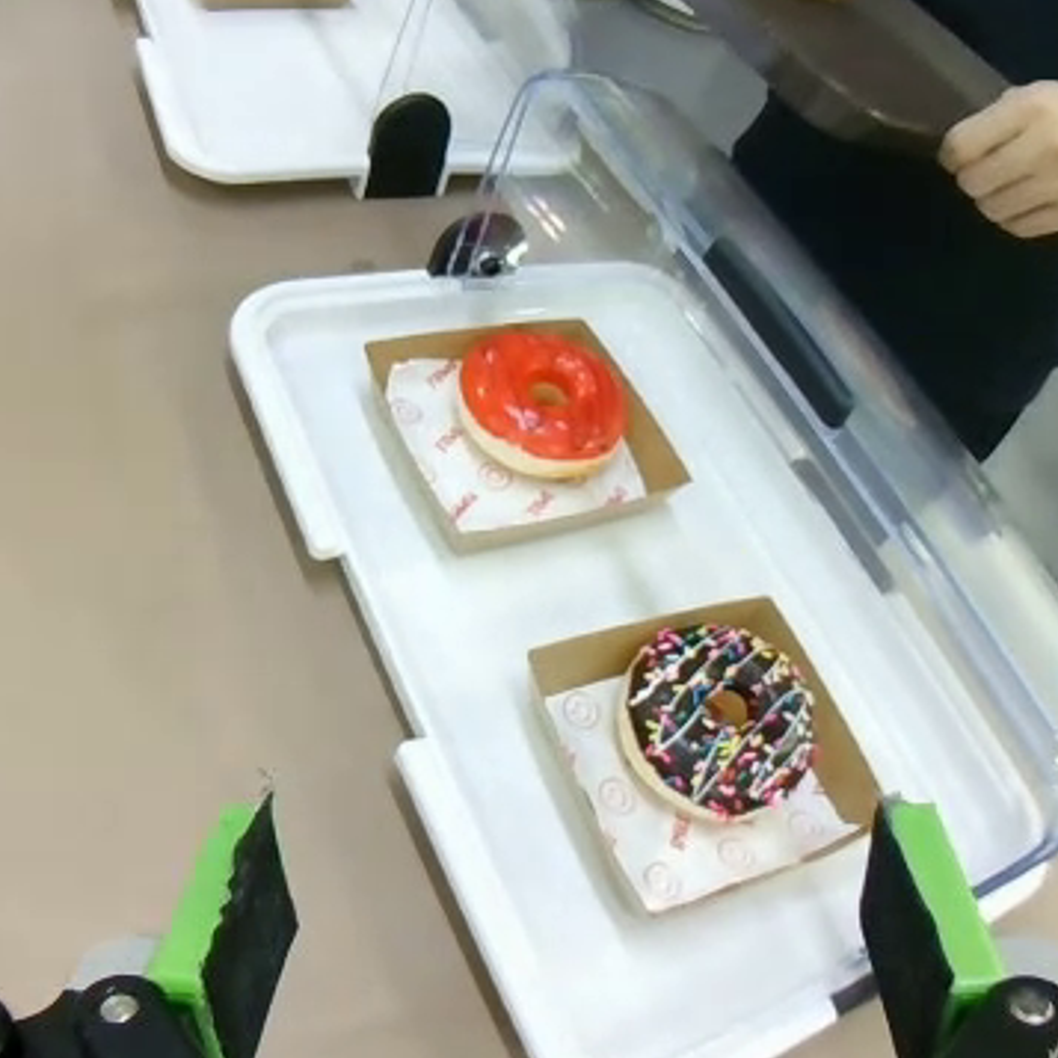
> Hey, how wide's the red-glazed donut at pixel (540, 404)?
Approximately 9.1 cm.
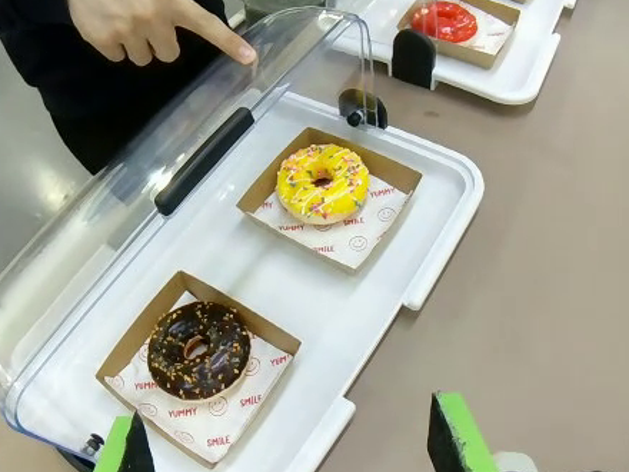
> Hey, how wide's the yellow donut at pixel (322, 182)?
Approximately 9.0 cm.
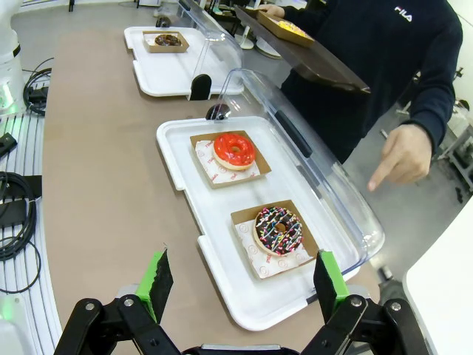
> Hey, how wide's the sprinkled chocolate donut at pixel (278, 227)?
Approximately 8.9 cm.
